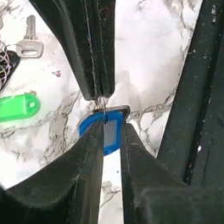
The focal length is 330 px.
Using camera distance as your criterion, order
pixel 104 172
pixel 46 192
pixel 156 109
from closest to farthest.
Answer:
pixel 46 192 → pixel 104 172 → pixel 156 109

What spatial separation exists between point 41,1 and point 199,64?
20.8 cm

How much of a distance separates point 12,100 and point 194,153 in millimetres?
161

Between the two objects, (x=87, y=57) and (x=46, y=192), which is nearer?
(x=46, y=192)

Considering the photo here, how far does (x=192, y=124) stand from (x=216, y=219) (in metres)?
0.266

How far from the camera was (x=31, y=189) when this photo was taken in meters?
0.078

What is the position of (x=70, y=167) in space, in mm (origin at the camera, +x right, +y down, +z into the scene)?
(-11, 16, 95)

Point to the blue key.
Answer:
(111, 128)

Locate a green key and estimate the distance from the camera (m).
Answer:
(10, 109), 0.284 m

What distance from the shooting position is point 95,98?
140mm

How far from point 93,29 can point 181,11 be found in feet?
0.807

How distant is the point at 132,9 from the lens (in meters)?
0.341

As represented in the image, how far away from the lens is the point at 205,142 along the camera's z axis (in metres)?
0.282

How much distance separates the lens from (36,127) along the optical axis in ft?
0.927

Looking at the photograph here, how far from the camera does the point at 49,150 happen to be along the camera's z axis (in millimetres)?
274

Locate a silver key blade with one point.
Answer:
[31, 41]

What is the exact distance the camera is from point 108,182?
0.264 m

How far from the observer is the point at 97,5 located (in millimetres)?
116

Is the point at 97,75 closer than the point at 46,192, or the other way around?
the point at 46,192

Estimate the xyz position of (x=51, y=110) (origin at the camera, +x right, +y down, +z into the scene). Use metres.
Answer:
(-0.052, -0.002, 0.290)
